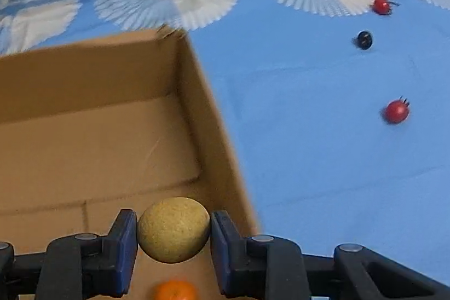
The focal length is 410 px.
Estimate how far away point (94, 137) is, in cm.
47.7
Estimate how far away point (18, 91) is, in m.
0.461
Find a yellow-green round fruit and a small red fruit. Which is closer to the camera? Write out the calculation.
Yellow-green round fruit: at (173, 228), depth ~ 13.5 cm
Small red fruit: at (398, 109), depth ~ 49.1 cm
Comparison: 13.5 < 49.1
Closer: yellow-green round fruit
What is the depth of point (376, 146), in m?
0.477
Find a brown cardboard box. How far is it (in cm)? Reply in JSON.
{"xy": [39, 144], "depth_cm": 47.1}
